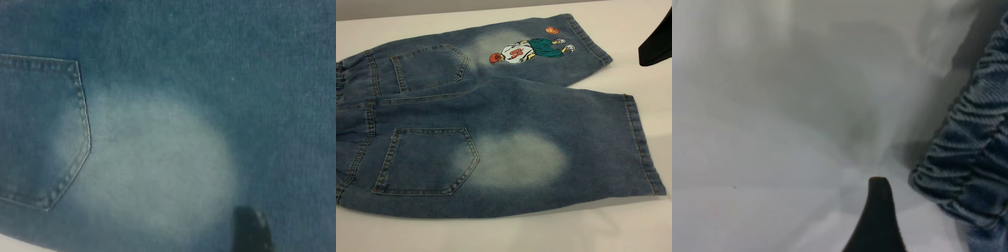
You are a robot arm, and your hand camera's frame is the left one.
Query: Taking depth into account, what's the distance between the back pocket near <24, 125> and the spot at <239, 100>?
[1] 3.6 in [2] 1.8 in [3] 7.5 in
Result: [3] 7.5 in
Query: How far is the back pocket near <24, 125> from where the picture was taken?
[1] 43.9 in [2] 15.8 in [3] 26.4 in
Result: [2] 15.8 in
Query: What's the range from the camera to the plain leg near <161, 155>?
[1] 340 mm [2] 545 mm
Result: [1] 340 mm
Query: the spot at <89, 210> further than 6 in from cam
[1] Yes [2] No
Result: [1] Yes
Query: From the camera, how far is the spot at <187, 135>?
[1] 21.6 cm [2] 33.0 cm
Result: [2] 33.0 cm
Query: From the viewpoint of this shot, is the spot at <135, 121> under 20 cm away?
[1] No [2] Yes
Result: [1] No
